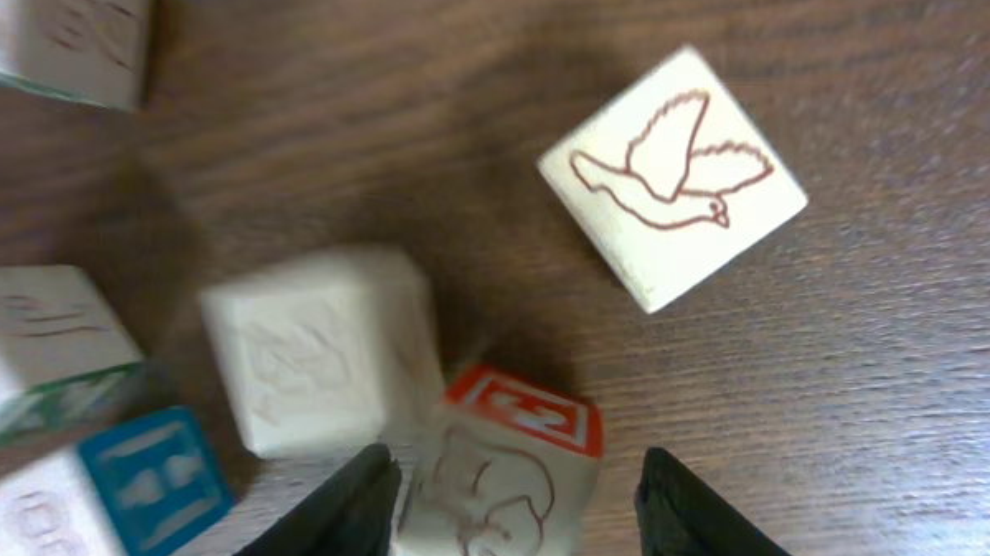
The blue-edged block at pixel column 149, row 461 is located 8.4 centimetres from the end effector's fingertips.
